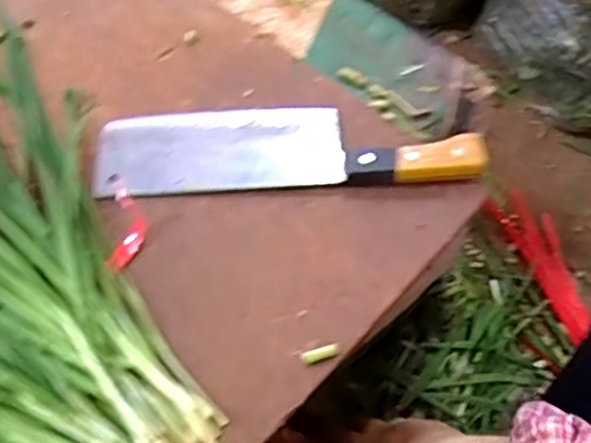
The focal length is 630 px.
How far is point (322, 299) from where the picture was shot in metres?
0.40

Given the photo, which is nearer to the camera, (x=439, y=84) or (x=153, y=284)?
(x=153, y=284)

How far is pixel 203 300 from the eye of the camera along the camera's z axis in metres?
0.40

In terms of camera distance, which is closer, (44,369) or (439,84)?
(44,369)

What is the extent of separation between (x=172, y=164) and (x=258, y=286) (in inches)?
4.56

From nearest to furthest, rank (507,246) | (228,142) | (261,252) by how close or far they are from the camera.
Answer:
1. (261,252)
2. (228,142)
3. (507,246)

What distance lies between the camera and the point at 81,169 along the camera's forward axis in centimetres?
44.5

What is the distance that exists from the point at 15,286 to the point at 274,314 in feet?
0.51

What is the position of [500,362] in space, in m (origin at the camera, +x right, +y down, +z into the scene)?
(0.244, 0.169, 0.747)

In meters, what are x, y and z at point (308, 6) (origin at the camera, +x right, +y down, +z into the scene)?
(0.011, -0.186, 0.541)

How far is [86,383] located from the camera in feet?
1.11

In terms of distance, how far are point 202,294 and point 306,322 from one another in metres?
0.07

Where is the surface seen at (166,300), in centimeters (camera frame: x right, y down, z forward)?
(-8.1, 5.0, 39.4)

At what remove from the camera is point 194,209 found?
43.1cm

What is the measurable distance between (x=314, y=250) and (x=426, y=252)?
0.246 feet

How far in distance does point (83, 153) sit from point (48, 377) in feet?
0.56

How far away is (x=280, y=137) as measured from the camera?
453 mm

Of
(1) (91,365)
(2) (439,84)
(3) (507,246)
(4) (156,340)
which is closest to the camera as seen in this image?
(1) (91,365)

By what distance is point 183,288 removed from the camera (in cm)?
39.8

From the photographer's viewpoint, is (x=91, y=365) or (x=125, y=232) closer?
(x=91, y=365)

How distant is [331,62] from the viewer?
1.700 feet

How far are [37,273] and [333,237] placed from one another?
186 mm

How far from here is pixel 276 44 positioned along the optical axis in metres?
0.52
